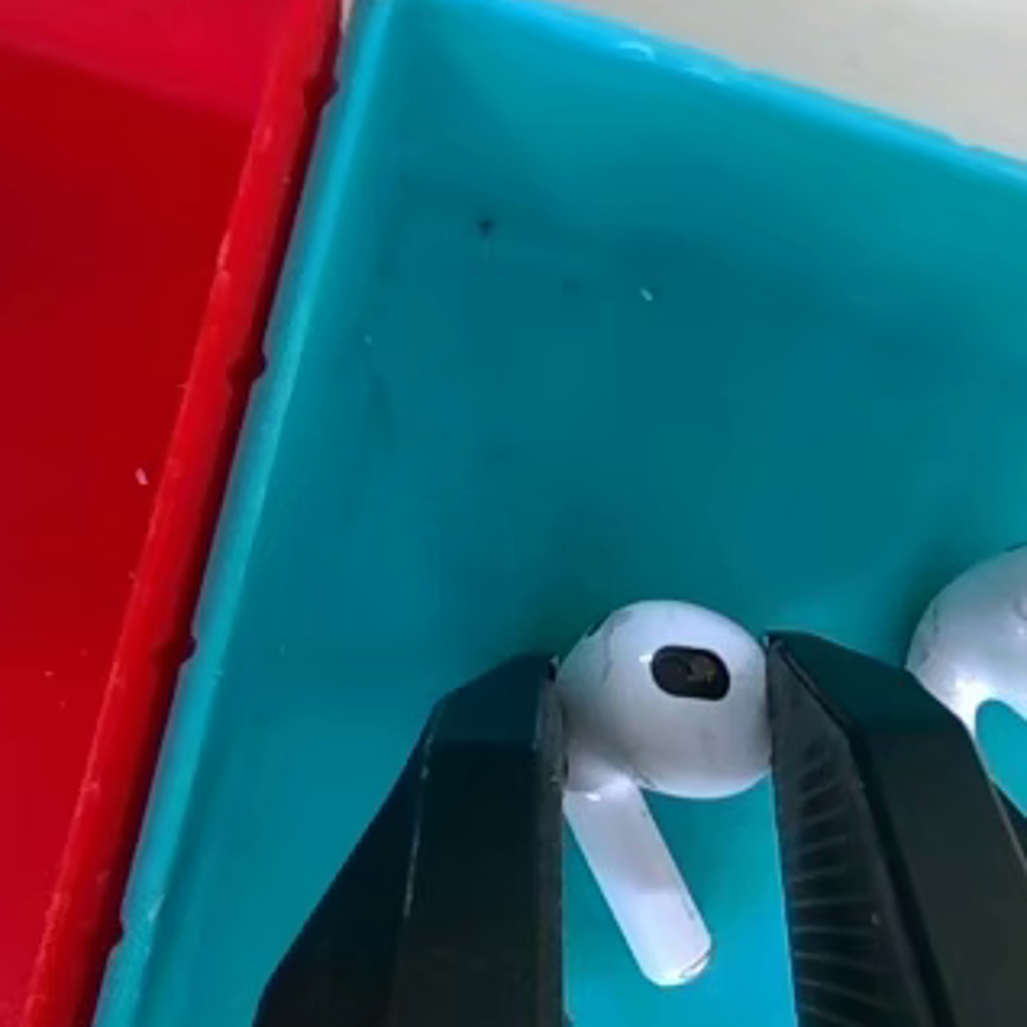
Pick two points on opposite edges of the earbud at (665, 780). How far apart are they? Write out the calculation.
True span ≈ 3.2 cm
Opposite edges: (656, 601), (676, 982)
Span in pixels = √((676 − 656)² + (982 − 601)²) = 382 px
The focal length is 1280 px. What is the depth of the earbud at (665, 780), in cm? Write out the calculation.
Distance from the camera = focal length × true span / span in pixels = 1280 × 3.2 / 382 = 10.7 cm
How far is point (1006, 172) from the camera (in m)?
0.09
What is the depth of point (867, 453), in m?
0.13
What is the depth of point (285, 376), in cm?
8.5
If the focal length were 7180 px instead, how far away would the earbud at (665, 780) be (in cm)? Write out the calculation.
Distance from the camera = focal length × true span / span in pixels = 7180 × 3.2 / 382 = 60.1 cm
